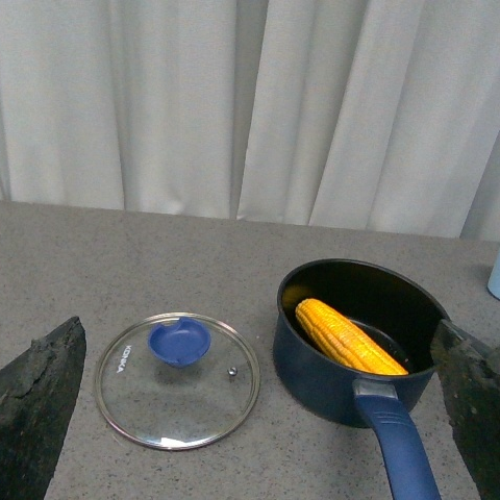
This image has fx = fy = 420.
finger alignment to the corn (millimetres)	right: 109 and down: 206
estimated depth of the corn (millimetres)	411
